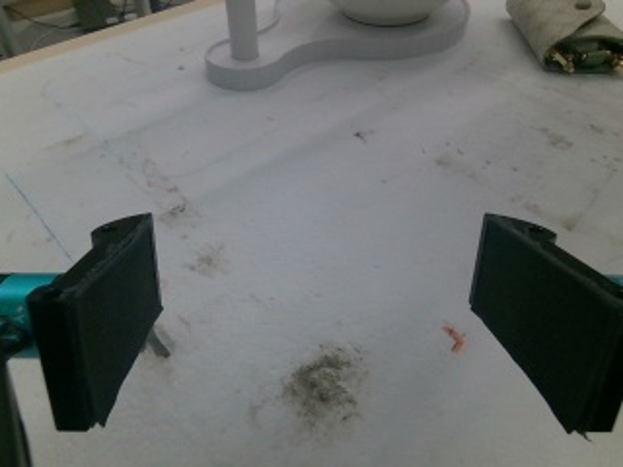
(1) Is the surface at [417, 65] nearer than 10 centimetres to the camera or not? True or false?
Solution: false
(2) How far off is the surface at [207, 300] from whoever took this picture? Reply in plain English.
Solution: Estimated at 17.4 centimetres.
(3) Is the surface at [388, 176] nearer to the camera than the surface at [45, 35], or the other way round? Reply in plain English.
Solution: The surface at [388, 176].
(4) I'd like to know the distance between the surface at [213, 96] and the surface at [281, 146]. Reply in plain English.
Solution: roughly 7.7 centimetres
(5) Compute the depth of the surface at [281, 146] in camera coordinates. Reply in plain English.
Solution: Somewhere near 25.0 centimetres.
